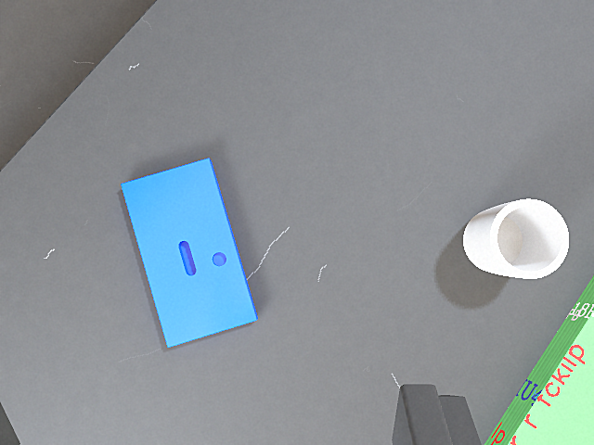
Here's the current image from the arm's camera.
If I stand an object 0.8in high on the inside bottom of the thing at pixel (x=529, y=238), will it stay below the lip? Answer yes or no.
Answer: Yes
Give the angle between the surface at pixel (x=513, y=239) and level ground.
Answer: 0°
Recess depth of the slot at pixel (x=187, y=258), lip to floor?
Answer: 0.3in
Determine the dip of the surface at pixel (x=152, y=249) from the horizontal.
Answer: 0°
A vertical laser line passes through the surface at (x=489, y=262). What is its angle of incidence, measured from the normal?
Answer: 89°
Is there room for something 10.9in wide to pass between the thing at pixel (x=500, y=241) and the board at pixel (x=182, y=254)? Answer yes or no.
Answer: No
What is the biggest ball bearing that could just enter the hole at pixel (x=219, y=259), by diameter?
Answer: 0.4in
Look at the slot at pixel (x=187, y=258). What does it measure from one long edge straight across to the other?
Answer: 0.3in
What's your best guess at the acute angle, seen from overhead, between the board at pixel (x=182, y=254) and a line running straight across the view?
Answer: 73°
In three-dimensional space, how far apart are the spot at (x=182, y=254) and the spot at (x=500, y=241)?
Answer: 8.3in
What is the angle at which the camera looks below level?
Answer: 86°
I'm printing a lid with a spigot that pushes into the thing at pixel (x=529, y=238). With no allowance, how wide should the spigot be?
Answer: 1.5in
